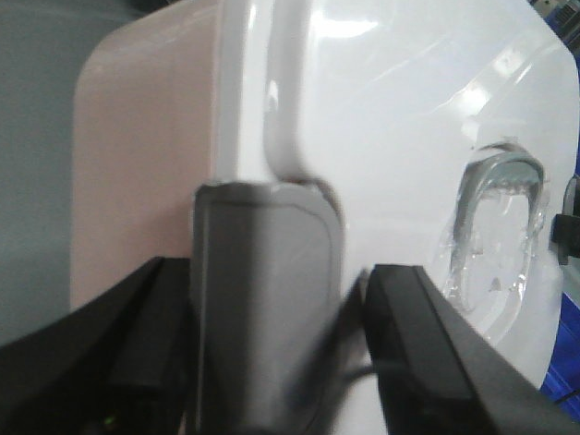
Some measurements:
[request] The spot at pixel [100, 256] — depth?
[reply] 15.9 cm
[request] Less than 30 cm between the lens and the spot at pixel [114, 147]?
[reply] yes
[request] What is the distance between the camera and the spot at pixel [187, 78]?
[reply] 11.1 cm
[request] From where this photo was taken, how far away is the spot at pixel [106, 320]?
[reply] 8.0 cm
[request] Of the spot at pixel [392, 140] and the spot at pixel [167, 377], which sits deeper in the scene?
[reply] the spot at pixel [392, 140]
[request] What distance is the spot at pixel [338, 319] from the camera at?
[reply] 10.9 cm
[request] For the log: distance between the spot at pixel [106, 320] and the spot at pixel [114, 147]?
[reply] 7.4 cm
